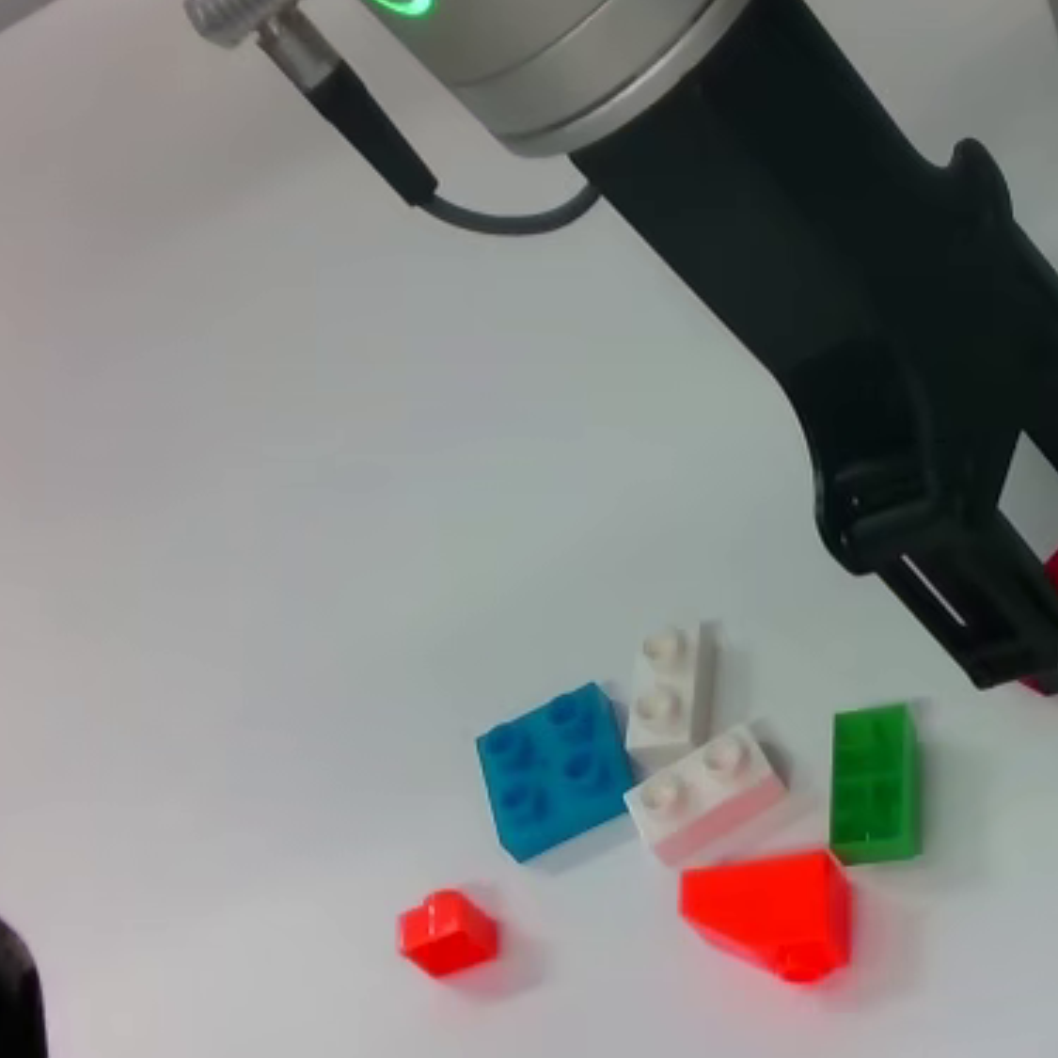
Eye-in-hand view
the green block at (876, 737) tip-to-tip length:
1.3 inches
